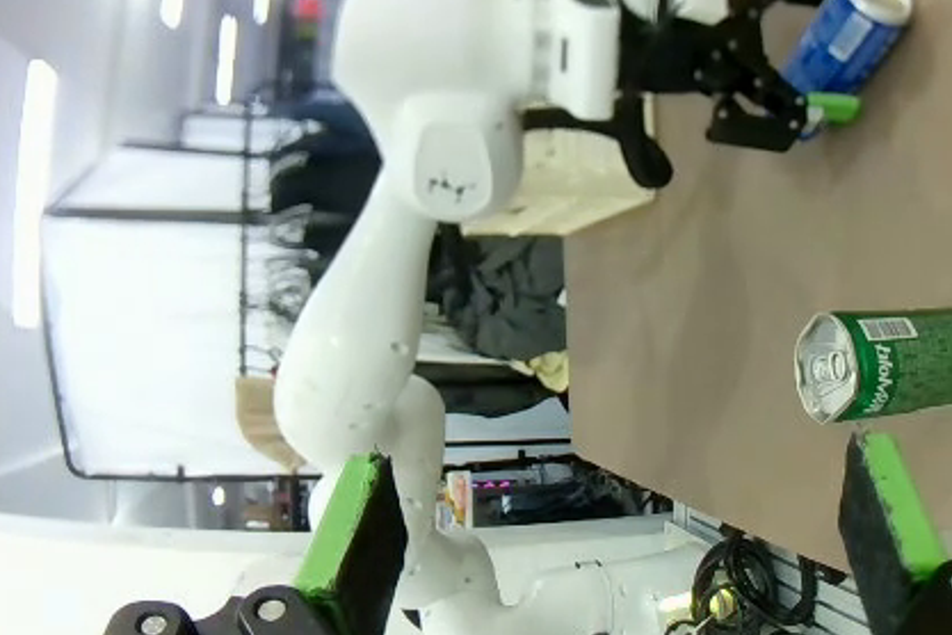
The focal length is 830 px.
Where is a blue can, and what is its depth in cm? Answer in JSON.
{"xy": [861, 17], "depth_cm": 48.9}
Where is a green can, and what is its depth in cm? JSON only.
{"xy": [861, 364], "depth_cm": 35.1}
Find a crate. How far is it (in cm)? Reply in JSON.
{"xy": [578, 186], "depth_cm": 89.8}
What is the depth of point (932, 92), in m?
0.486
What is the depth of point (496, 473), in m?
2.752
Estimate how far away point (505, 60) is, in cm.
50.3
